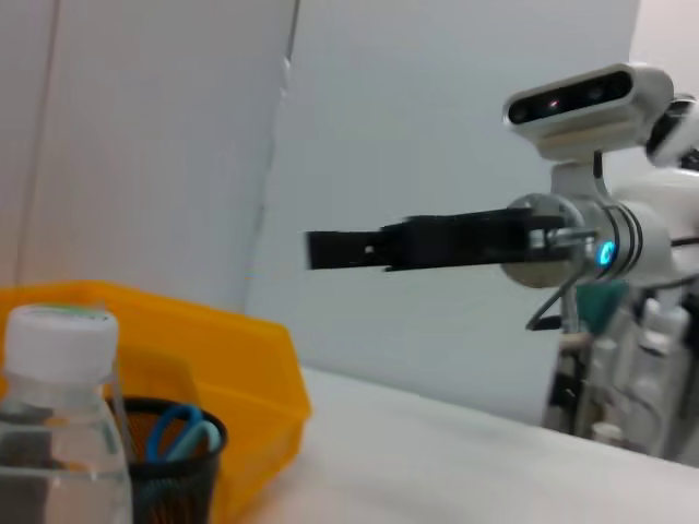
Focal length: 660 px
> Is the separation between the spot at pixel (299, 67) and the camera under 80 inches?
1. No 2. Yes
2
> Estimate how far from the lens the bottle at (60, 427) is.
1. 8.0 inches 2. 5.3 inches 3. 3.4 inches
1
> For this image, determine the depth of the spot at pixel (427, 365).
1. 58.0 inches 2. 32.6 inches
2
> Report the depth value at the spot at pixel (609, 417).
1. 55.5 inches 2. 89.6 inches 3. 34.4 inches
2
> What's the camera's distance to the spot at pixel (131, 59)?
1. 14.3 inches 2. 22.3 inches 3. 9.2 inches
2
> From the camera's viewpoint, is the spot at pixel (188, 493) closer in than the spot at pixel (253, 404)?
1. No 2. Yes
2
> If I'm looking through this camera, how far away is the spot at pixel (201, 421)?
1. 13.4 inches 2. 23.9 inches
1
